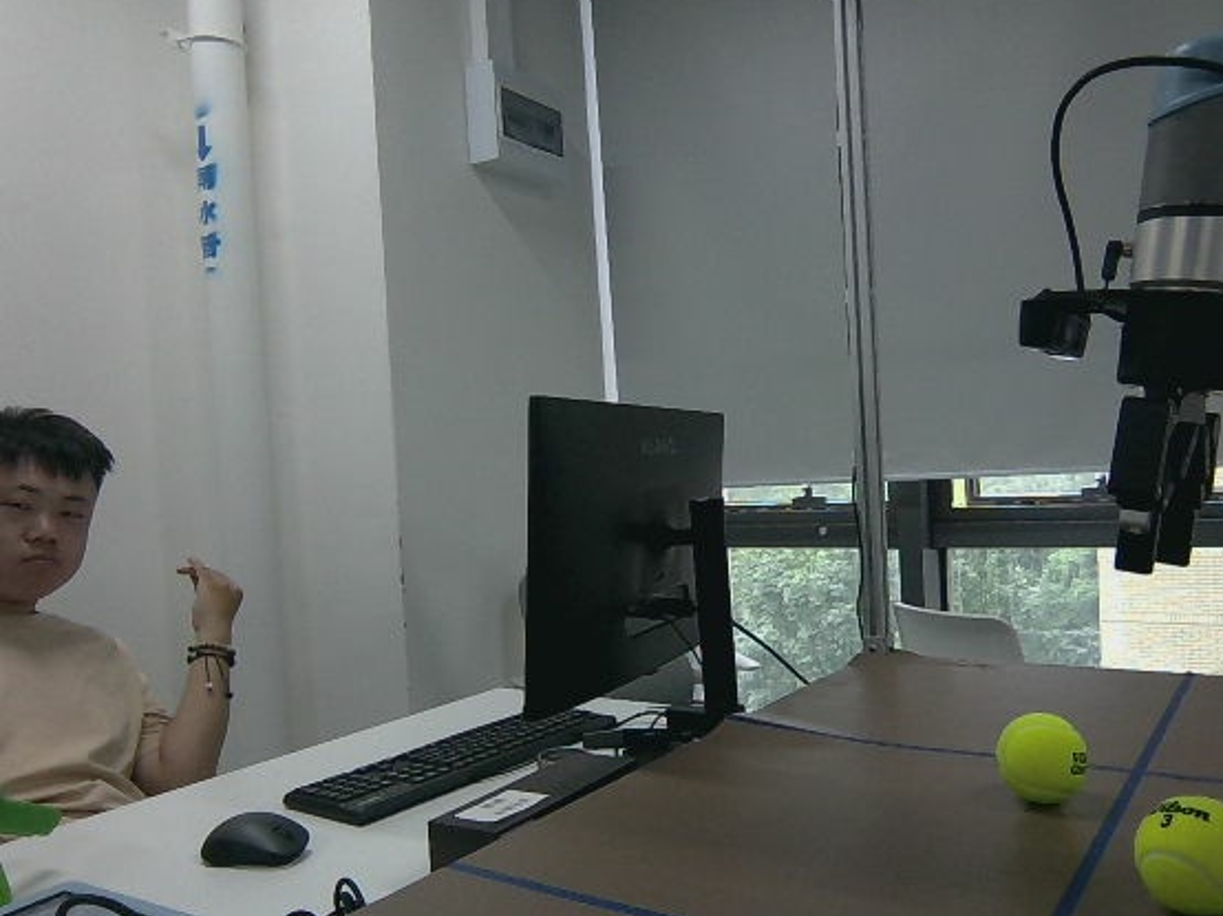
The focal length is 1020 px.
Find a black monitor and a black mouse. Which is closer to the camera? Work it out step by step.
Black monitor: pixel (625, 513), depth ≈ 115.1 cm
Black mouse: pixel (268, 839), depth ≈ 101.8 cm
Compare the depths: 101.8 < 115.1
Answer: black mouse
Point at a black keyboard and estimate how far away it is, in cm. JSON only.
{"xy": [369, 793], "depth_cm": 116.7}
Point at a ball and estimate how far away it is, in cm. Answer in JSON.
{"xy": [1199, 859], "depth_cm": 57.7}
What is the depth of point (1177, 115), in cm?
61.9
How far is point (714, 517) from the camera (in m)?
1.19
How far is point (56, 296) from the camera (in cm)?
220.5
